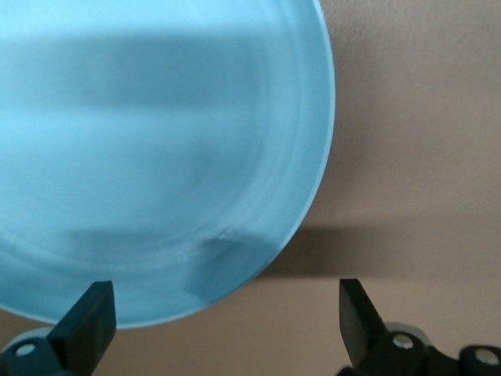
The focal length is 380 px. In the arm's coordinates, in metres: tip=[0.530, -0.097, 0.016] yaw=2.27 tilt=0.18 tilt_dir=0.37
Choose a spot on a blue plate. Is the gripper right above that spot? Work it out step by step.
Blue plate: pixel (123, 104)
Going straight down, the gripper lands at: (228, 281)
Error right in the image ≈ -0.043 m
Error up in the image ≈ 0.076 m
Image right, in the arm's axes = (cos(yaw), sin(yaw)) = (cos(2.27), sin(2.27)) = (-0.644, 0.765)
Image up, in the arm's axes = (-sin(yaw), cos(yaw)) = (-0.765, -0.644)
Move = error right * image right + error up * image up = -0.043 * (-0.644, 0.765) + 0.076 * (-0.765, -0.644) = (-0.030, -0.082) m
Target = tip + move = (0.530, -0.097) + (-0.030, -0.082) = (0.500, -0.179) m
Distance to move = sqrt((-0.030)^2 + (-0.082)^2) = 0.087 m
Lined up (within 0.02 m)? 0.087 >= 0.02, so no
